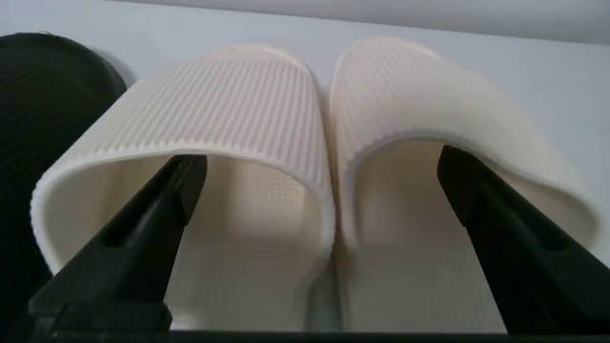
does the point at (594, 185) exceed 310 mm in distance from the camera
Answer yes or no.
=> no
